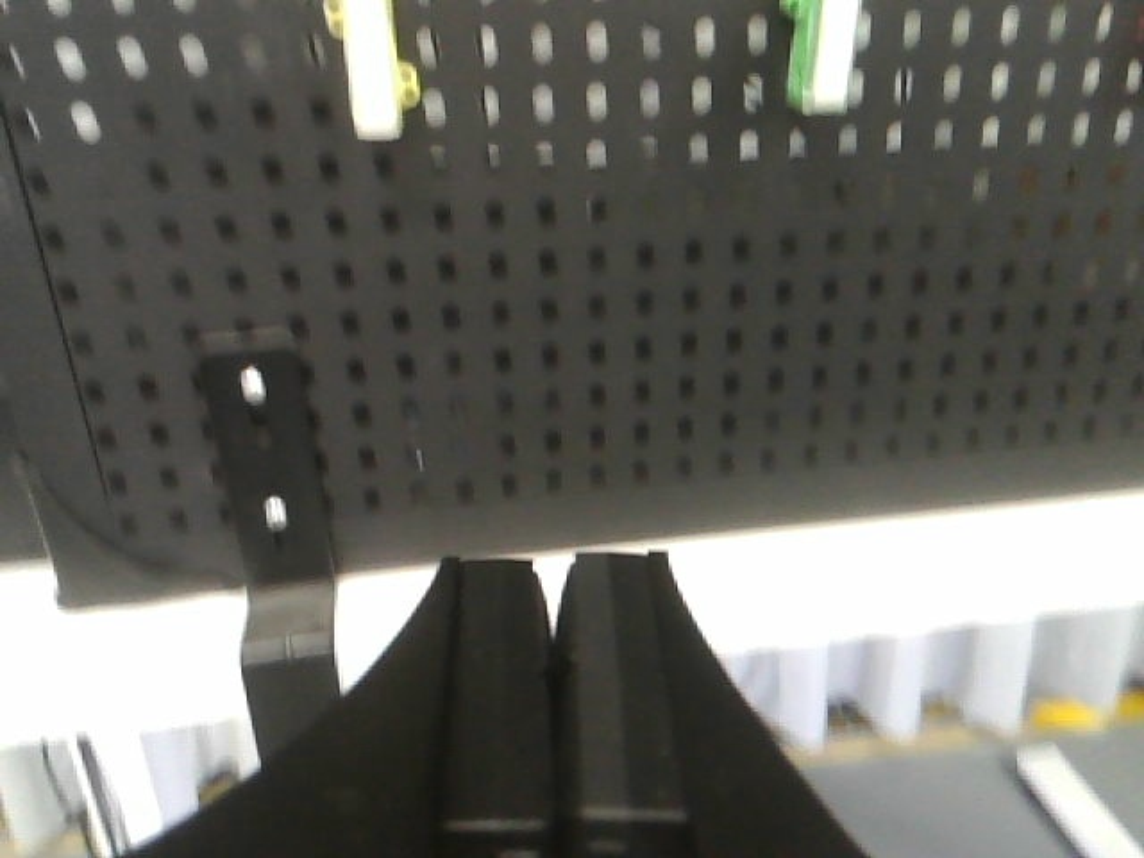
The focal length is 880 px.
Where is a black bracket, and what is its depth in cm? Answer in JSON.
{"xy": [252, 370], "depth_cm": 28.1}
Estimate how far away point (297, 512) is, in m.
0.301
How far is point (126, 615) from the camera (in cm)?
30.7
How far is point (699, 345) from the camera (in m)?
0.301
